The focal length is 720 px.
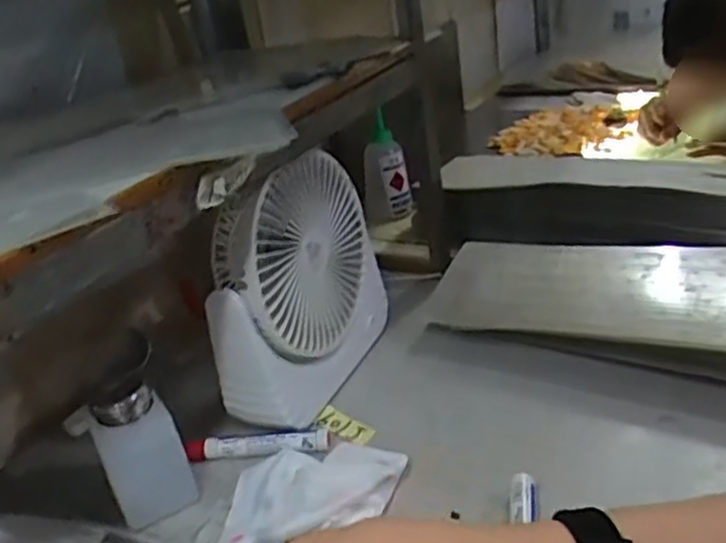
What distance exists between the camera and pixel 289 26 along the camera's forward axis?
0.912 metres

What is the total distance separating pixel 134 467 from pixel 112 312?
0.968 feet

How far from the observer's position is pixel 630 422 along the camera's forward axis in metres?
0.544

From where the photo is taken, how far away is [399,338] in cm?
68.2

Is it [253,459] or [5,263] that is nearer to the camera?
[5,263]

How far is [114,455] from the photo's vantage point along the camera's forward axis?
500mm

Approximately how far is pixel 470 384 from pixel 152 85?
1.579 ft

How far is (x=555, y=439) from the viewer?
0.548 meters

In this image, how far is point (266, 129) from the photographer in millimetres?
440

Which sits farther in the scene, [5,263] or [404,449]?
[404,449]

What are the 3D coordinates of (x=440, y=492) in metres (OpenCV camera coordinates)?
(0.054, 0.153, 0.498)

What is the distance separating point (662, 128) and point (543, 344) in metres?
0.689

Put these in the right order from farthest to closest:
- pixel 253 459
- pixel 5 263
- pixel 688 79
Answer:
pixel 688 79, pixel 253 459, pixel 5 263

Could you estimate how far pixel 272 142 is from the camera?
419 millimetres

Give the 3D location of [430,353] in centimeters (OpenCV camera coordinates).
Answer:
(6.2, 7.4, 65.7)

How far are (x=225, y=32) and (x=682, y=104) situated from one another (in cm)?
85.3

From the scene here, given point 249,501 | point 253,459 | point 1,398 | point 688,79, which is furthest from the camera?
point 688,79

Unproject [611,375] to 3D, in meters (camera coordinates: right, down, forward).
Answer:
(0.200, 0.084, 0.580)

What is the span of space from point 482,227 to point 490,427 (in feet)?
0.972

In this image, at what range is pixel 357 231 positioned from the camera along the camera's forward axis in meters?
0.644

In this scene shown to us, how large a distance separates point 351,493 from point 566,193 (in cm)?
43.4

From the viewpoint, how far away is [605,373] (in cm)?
58.2
